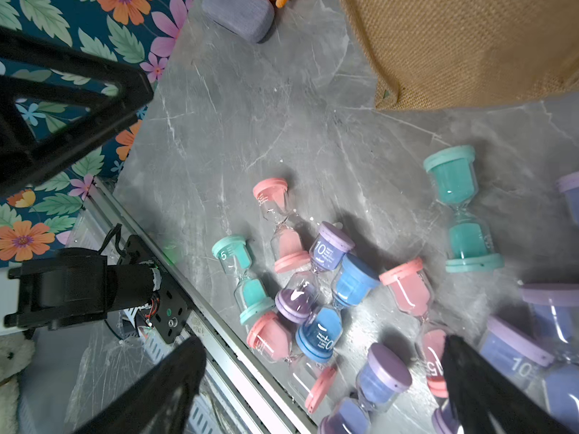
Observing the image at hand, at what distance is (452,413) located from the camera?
189 mm

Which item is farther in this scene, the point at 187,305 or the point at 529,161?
the point at 187,305

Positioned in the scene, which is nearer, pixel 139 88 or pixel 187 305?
pixel 139 88

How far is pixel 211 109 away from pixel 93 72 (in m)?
0.319

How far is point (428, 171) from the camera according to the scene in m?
0.217

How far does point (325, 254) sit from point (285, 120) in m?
0.194

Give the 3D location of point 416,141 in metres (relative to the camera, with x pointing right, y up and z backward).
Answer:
(0.139, 0.077, -0.251)

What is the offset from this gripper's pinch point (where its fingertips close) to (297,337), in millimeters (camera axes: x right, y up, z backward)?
(-1, -67, -157)

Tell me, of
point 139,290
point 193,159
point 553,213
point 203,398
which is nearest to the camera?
point 553,213

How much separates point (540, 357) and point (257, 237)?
0.299 m

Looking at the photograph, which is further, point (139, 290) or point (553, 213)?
point (139, 290)

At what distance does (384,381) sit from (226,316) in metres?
0.228

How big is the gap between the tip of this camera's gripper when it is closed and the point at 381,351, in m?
0.168

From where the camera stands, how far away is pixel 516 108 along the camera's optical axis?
206mm

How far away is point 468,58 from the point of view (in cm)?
16.1

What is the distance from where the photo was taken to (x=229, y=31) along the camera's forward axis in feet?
1.411

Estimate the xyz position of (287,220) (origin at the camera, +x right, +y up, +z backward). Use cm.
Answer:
(-0.1, -0.3, -32.5)

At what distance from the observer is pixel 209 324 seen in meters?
0.375

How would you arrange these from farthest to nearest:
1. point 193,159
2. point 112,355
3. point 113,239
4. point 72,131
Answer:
point 113,239
point 112,355
point 193,159
point 72,131

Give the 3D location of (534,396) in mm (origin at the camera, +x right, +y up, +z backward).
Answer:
(201, -138, -181)

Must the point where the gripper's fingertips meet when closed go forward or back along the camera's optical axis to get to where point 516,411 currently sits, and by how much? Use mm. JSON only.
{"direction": "back", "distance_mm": 42}

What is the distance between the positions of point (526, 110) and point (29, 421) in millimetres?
984

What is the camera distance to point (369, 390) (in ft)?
0.708

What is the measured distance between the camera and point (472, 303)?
0.688 feet

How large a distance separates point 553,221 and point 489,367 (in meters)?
0.208

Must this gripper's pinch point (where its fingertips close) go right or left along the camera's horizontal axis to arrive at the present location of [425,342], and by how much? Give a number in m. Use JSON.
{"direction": "right", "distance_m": 0.109}

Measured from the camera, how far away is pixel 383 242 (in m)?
0.258
